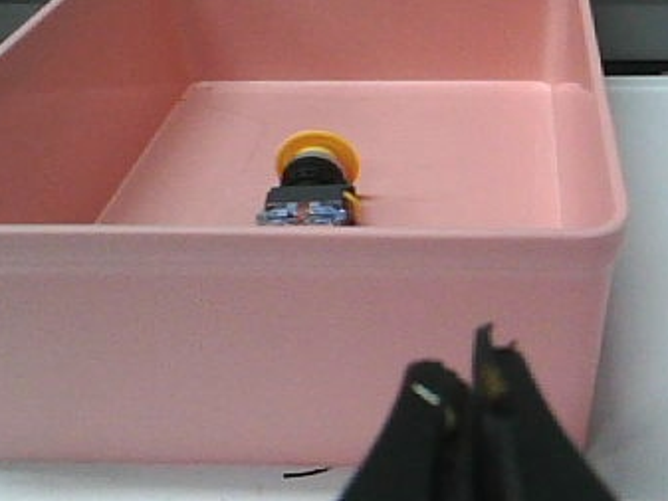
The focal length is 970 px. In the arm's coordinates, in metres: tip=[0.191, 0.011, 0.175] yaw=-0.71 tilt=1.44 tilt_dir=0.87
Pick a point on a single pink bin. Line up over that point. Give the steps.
Single pink bin: at (219, 305)
Where the gripper would land: below the image
Error right in the image ≈ -0.078 m
Error up in the image ≈ 0.148 m
Image right, in the arm's axes = (cos(yaw), sin(yaw)) = (cos(-0.71), sin(-0.71)) = (0.758, -0.652)
Image up, in the arm's axes = (-sin(yaw), cos(yaw)) = (0.652, 0.758)
Move = error right × image right + error up × image up = -0.078 × (0.758, -0.652) + 0.148 × (0.652, 0.758) = (0.037, 0.163) m
New position = tip + move = (0.191, 0.011) + (0.037, 0.163) = (0.228, 0.174) m
Length of the move = √(0.037² + 0.163²) = 0.167 m
Already lined up (within 0.02 m)? 0.167 ≥ 0.02, so no
